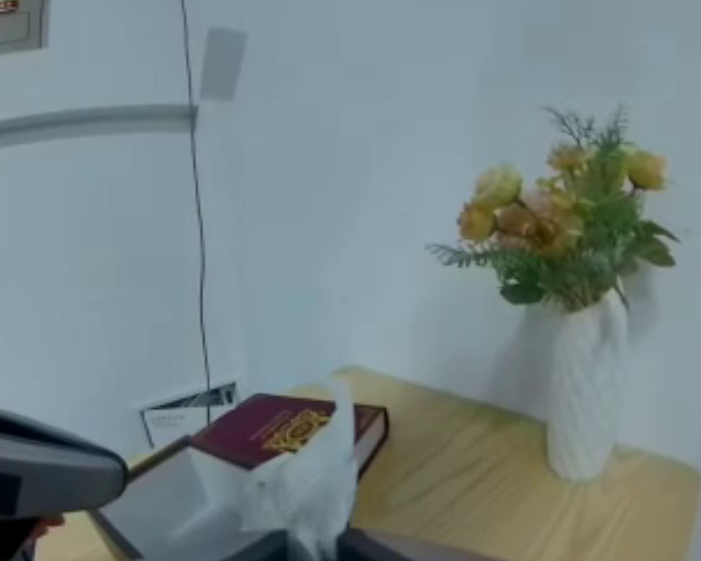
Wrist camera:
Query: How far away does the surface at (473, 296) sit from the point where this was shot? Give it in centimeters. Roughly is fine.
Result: 47cm.
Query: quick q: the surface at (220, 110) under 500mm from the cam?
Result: No.
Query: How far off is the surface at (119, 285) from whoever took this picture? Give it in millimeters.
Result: 804mm.
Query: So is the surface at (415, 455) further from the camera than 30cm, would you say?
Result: Yes.
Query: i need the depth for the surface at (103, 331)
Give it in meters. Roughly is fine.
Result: 0.77m.
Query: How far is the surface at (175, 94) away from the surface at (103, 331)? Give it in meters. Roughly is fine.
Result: 0.67m.
